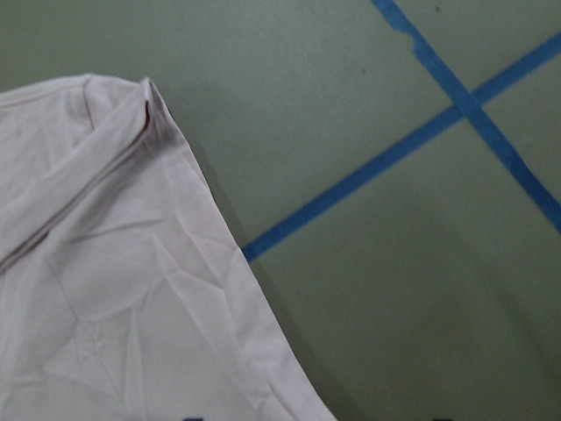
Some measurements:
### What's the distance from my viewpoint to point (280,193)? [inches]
about 9.5in

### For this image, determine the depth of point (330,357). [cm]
about 22.7cm

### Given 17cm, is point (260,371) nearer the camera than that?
no

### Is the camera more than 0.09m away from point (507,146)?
yes

